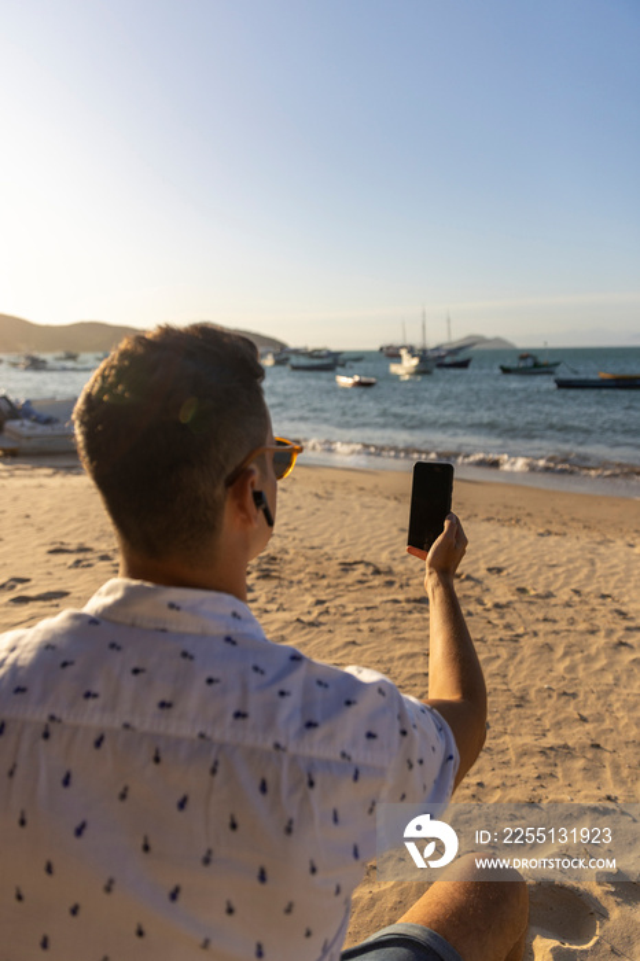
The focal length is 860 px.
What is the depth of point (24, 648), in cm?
71.9
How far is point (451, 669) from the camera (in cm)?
90.2
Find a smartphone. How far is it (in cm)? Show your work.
Position in the image: (429, 503)
Edge pixels: (420, 549), (437, 460)
Size in pixels = sqrt((437 - 420)^2 + (549 - 460)^2) = 91 px
True size ≈ 14.1 cm
Depth = focal length * true size / size in pixels = 860 * 14.1 / 91 = 133.3 cm
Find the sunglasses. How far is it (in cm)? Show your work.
Position in the image: (279, 459)
Edge pixels: (224, 482), (302, 448)
Size in pixels = sqrt((302 - 224)^2 + (482 - 448)^2) = 85 px
True size ≈ 8.9 cm
Depth = focal length * true size / size in pixels = 860 * 8.9 / 85 = 90.0 cm
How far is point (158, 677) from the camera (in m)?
0.693
